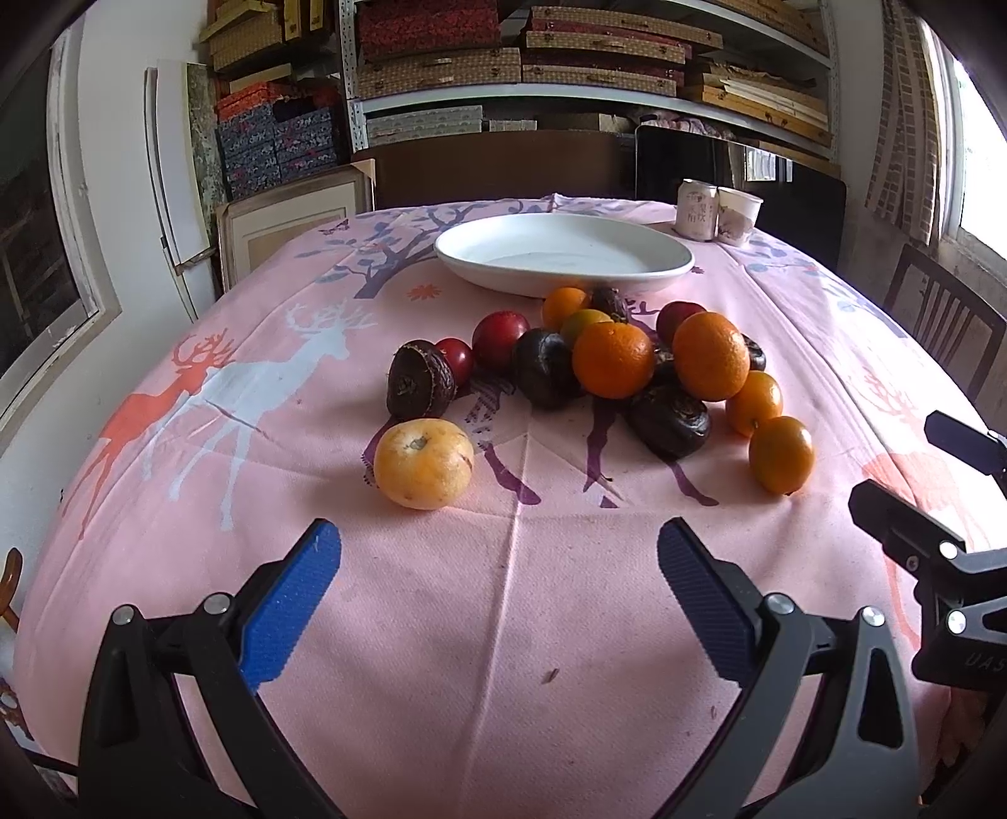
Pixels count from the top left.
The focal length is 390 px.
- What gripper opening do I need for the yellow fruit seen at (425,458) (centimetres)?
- 4.2 centimetres
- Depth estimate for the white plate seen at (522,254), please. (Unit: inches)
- 15.5 inches
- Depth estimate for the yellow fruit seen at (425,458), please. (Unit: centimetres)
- 15.2 centimetres
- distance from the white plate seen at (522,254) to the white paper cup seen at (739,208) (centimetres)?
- 35.4 centimetres
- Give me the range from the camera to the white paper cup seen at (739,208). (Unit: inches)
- 16.8 inches
